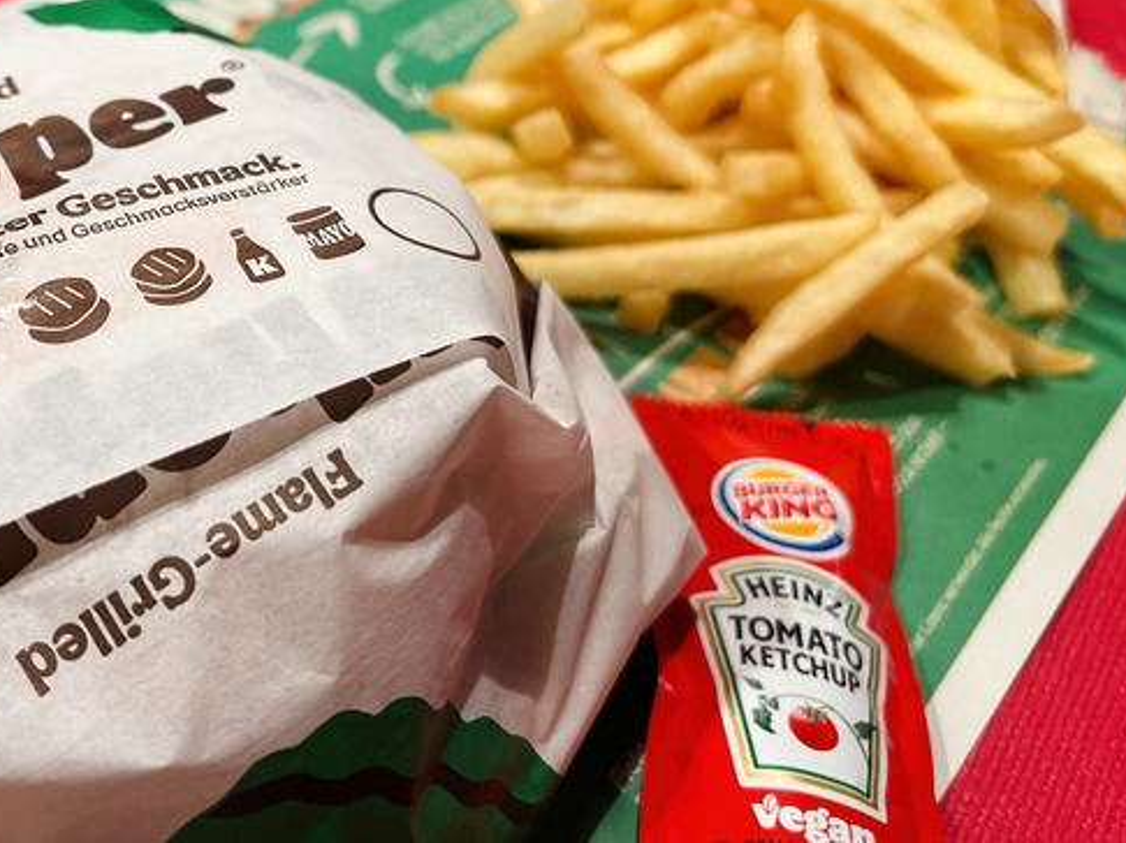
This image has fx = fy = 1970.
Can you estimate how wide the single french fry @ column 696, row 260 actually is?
0.7 cm
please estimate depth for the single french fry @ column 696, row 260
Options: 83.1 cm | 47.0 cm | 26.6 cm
26.6 cm
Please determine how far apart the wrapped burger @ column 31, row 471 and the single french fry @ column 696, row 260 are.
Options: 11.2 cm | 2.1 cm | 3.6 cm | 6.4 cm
11.2 cm
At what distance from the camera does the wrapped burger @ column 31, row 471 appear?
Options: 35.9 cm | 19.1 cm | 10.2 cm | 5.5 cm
19.1 cm
